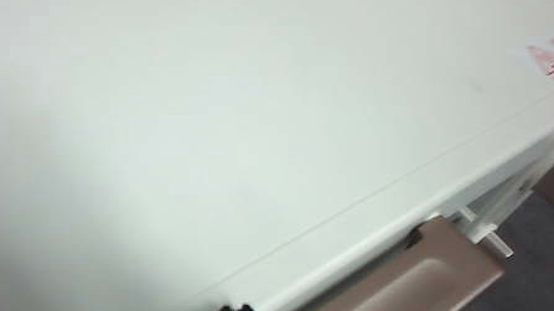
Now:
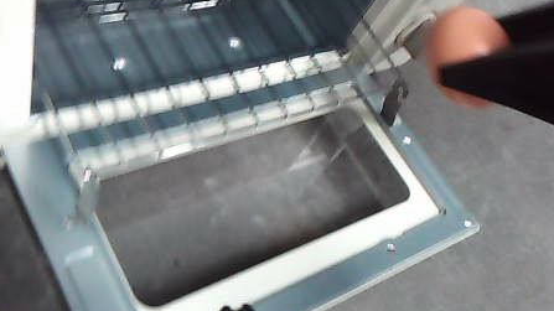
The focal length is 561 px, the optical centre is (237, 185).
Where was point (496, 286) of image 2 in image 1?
out of view
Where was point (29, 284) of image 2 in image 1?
out of view
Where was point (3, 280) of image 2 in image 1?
out of view
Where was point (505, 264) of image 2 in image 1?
out of view
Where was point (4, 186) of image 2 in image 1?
out of view
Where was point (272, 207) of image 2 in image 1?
out of view
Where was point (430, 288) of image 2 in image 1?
out of view
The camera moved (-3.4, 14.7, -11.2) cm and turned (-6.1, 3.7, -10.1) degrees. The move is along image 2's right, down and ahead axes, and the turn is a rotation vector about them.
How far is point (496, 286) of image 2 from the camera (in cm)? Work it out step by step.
In image 1: out of view, so can't triangulate
Depth by eye ≈ 45.5 cm
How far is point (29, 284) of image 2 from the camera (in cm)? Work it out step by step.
In image 1: out of view, so can't triangulate
Depth by eye ≈ 33.2 cm
